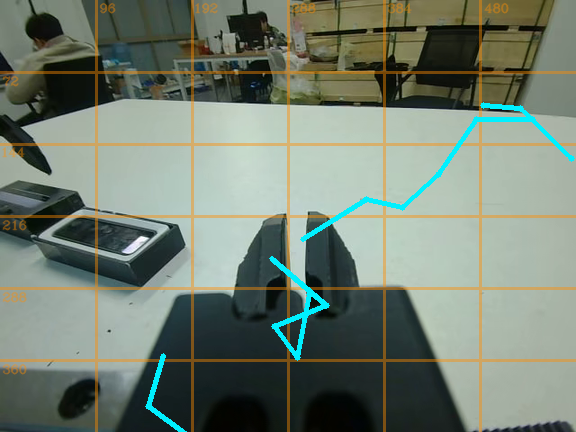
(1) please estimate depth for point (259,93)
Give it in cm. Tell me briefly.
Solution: Approximately 373 cm.
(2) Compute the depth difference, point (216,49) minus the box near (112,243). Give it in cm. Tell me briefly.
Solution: 339 cm farther.
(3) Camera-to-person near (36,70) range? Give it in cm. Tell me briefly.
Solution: About 156 cm.
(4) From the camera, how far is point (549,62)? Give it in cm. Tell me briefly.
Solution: Depth: 184 cm.
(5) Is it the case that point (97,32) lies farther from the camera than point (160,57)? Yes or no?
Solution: no
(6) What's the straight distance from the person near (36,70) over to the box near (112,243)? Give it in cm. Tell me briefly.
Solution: They're about 223 cm apart.
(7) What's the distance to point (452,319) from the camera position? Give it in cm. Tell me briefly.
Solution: Close to 15 cm.
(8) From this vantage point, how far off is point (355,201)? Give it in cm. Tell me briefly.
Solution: Close to 27 cm.
